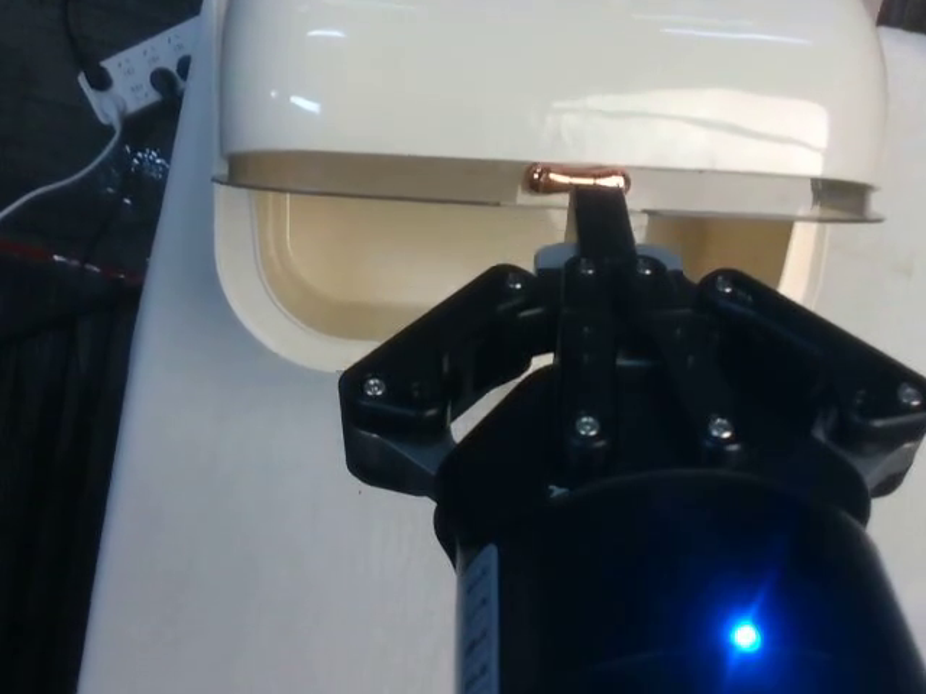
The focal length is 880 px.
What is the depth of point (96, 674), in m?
0.69
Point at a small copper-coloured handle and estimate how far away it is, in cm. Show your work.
Position in the image: (544, 180)
Edges: (525, 178), (628, 178)
Apparent size = 628 - 525 = 103 px
Real size ≈ 4.3 cm
Distance from the camera = focal length · real size / apparent size = 880 · 4.3 / 103 = 36.7 cm
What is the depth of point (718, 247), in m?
0.62
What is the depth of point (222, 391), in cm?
65.2
